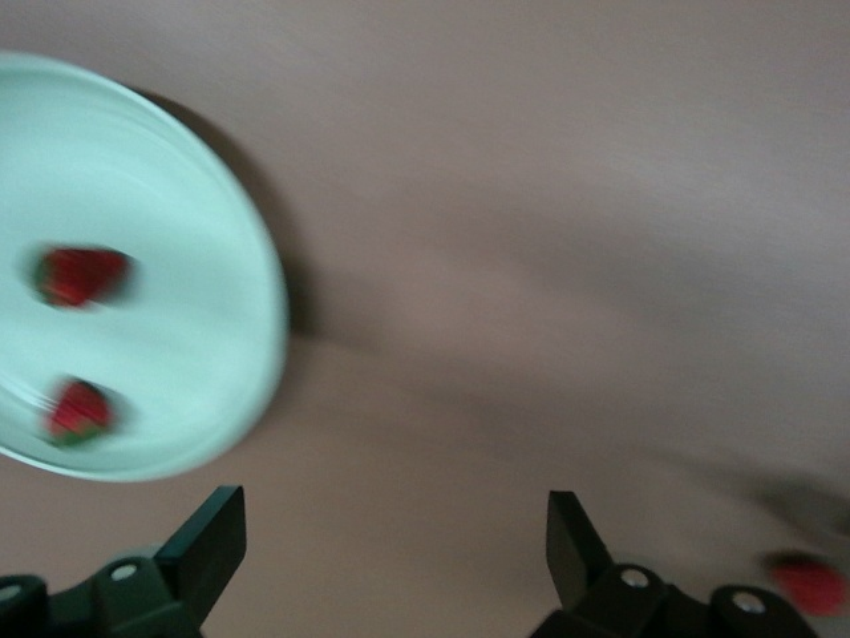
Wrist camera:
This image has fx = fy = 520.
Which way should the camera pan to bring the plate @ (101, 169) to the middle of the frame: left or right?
Left.
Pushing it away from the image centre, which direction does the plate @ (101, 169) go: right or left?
Left.
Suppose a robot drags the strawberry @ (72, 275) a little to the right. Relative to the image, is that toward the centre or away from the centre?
Toward the centre.
